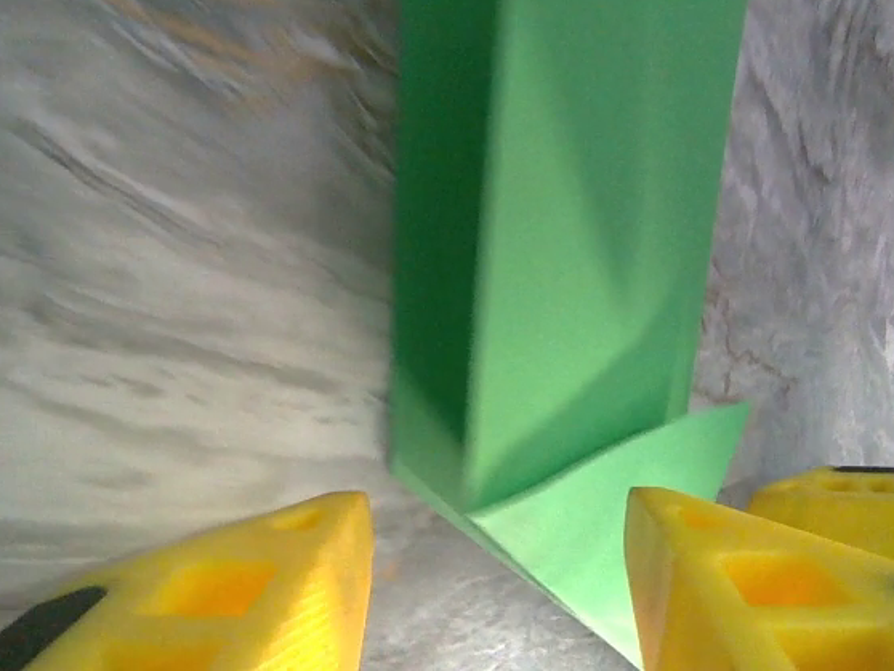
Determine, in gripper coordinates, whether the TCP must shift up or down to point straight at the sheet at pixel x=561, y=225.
It's up.
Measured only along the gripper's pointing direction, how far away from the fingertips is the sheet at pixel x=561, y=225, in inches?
About 1.2 in.
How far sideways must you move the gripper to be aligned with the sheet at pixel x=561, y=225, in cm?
My estimate is 1.1 cm to the right.
